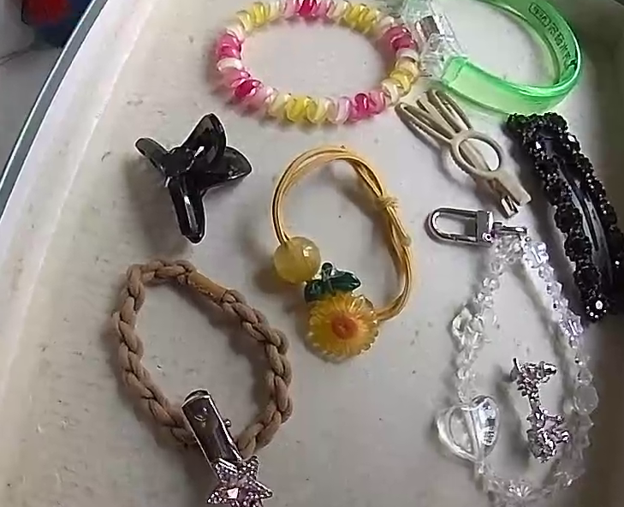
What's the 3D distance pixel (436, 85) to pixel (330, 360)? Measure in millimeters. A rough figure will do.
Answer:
111 millimeters
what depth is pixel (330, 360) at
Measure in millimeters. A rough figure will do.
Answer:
152 millimeters
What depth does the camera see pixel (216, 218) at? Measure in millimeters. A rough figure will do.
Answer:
165 millimeters
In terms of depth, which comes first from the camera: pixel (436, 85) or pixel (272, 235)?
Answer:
pixel (272, 235)
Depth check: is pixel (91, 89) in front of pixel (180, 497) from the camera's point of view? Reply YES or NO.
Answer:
NO
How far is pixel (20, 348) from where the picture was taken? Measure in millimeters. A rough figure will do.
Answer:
146 millimeters
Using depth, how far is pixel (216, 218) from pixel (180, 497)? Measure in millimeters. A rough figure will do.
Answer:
85 millimeters
